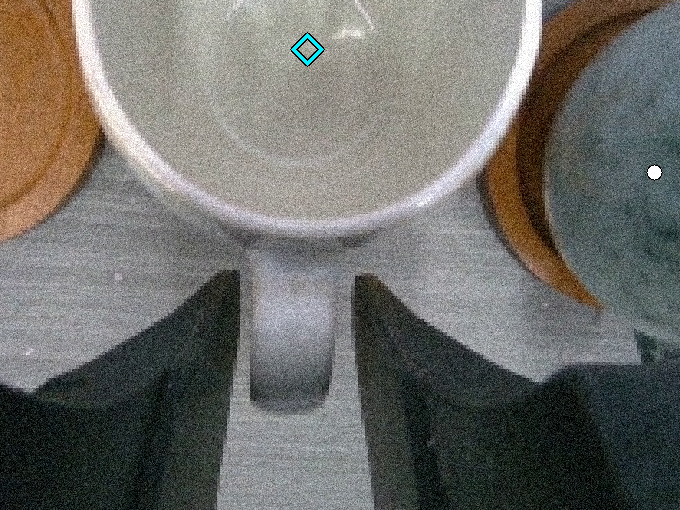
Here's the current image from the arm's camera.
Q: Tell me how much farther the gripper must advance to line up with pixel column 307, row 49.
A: approx. 6.5 centimeters
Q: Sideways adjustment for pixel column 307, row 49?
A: right by 0.4 centimeters
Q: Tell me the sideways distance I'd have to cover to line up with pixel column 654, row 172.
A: right by 7.4 centimeters
